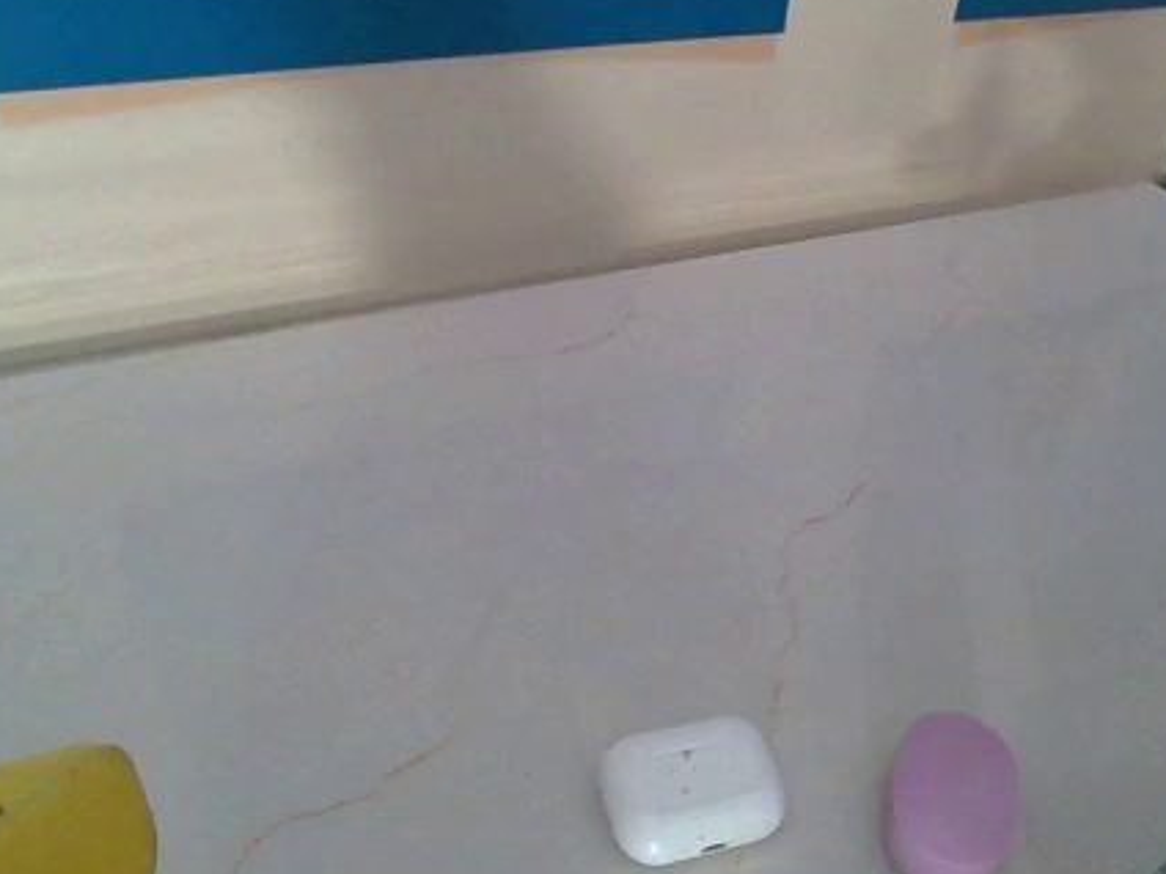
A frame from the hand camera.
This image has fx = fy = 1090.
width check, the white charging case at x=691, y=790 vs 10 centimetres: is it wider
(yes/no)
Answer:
No
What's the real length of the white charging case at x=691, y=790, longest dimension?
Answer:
6 centimetres
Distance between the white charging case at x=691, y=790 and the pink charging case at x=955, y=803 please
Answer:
9 centimetres
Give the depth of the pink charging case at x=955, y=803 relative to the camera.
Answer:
35 centimetres
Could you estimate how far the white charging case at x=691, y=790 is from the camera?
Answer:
35 centimetres
